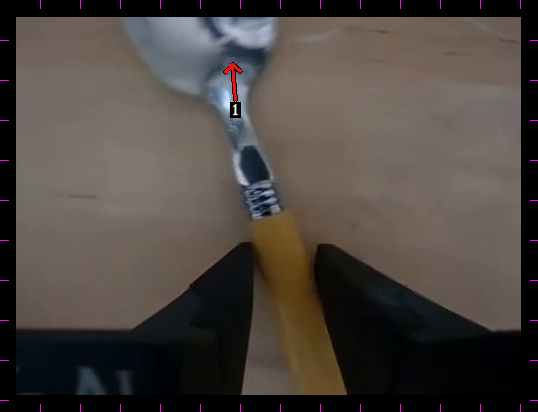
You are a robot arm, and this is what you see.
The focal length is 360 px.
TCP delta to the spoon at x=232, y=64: 17 mm to the left; 57 mm up; 8 mm forward
